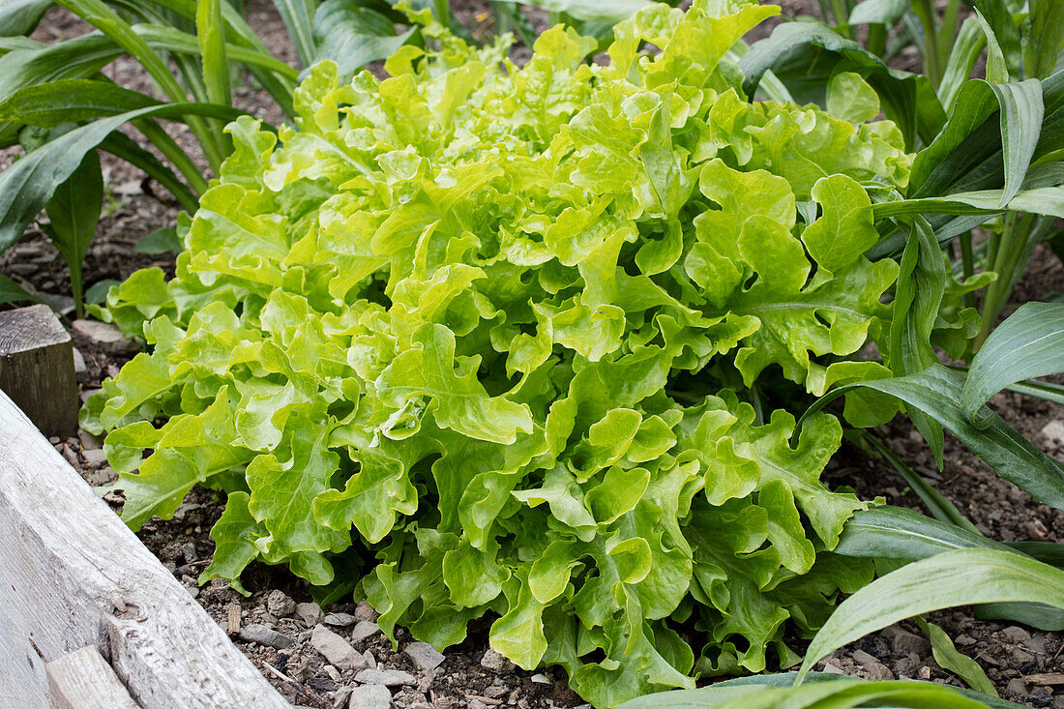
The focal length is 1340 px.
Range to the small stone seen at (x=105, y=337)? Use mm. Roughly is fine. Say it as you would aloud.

Seven hundred sixteen millimetres.

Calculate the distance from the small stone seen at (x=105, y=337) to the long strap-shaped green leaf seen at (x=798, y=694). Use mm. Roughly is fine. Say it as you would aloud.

Four hundred forty-eight millimetres.

